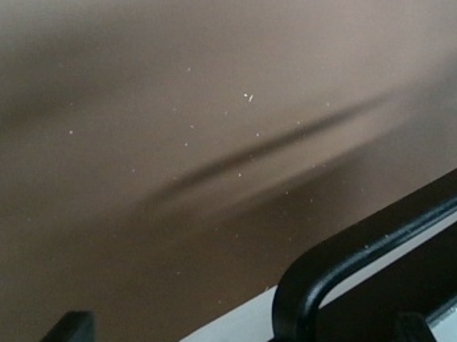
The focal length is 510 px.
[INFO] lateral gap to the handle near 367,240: 0.040 m right
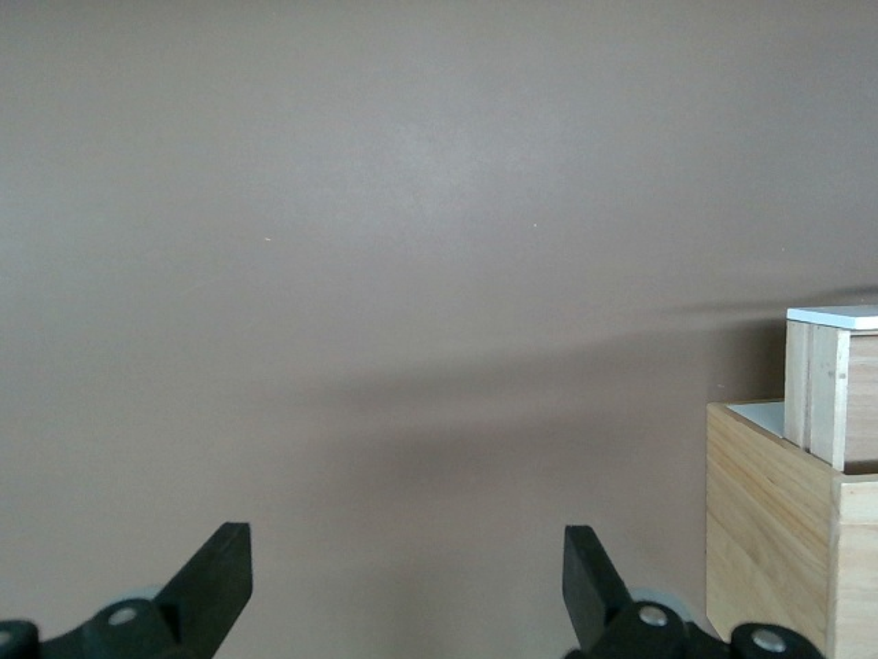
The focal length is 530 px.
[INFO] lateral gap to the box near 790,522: 0.297 m right
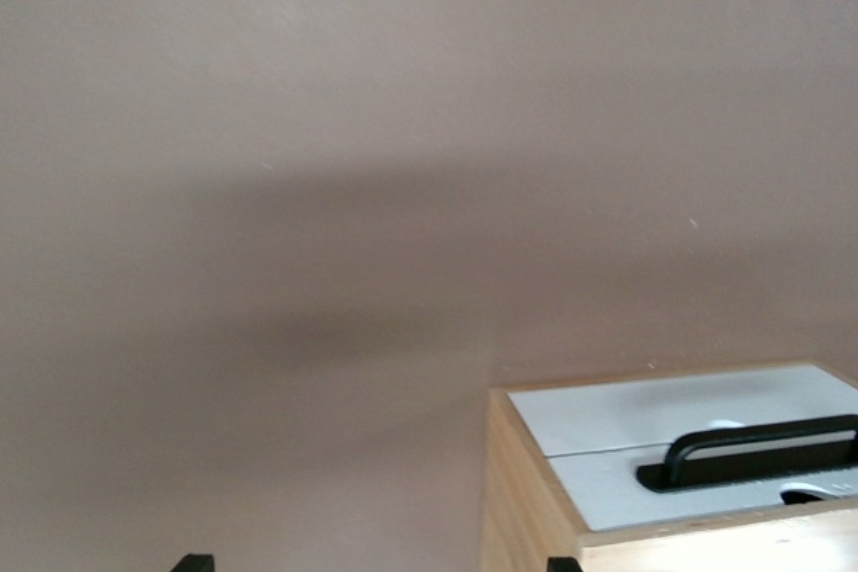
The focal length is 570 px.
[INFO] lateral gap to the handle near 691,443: 0.199 m right
